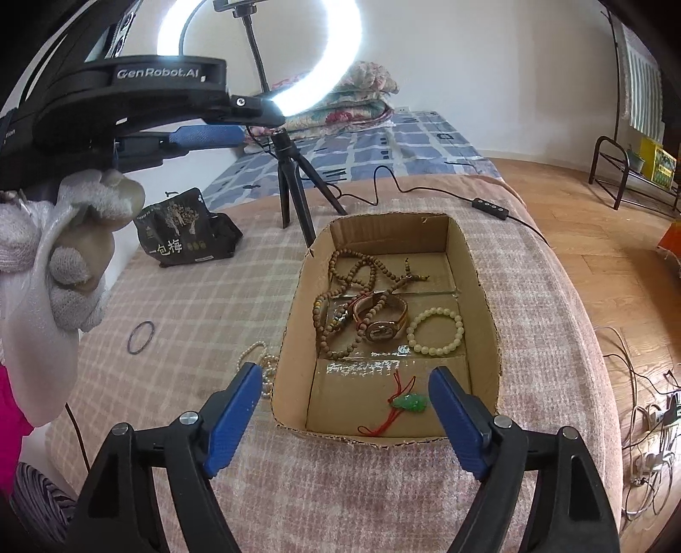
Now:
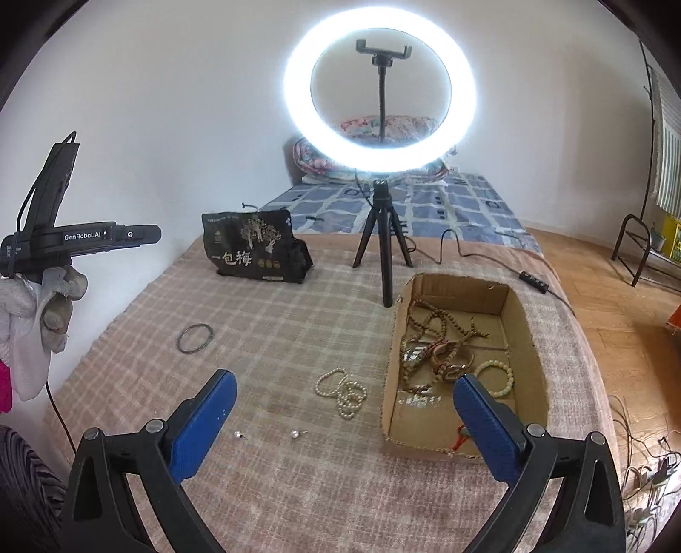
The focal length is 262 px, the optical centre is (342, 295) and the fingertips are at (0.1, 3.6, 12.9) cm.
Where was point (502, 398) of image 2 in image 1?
[448, 356]
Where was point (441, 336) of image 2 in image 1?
[366, 287]
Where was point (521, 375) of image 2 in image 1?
[471, 324]
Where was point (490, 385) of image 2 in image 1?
[433, 340]
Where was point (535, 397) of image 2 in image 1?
[487, 352]
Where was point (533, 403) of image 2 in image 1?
[486, 360]
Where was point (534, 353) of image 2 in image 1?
[481, 294]
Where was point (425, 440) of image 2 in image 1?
[349, 420]
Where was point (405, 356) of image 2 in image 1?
[325, 318]
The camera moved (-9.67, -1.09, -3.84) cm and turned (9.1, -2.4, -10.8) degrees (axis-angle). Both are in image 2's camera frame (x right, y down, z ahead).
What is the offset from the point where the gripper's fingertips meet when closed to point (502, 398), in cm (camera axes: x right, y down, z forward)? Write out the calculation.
Same point in image 1: (448, 356)
Lens distortion: too large to triangulate
Estimated depth ≈ 25.7 cm
Right of the camera ≈ 19.3 cm
Down from the camera ≈ 12.5 cm
Offset = (right, down, depth) - fingertips = (19.3, 12.5, 25.7) - (0.1, 3.6, 12.9) = (19.2, 8.9, 12.8) cm
Between the fingers? no
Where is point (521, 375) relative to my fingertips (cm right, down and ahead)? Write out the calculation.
Same point in image 1: (471, 324)
Lens distortion: too large to triangulate
Estimated depth ≈ 25.8 cm
Right of the camera ≈ 22.1 cm
Down from the camera ≈ 9.9 cm
Offset = (right, down, depth) - fingertips = (22.1, 9.9, 25.8) - (0.1, 3.6, 12.9) = (22.0, 6.3, 12.9) cm
Between the fingers? no
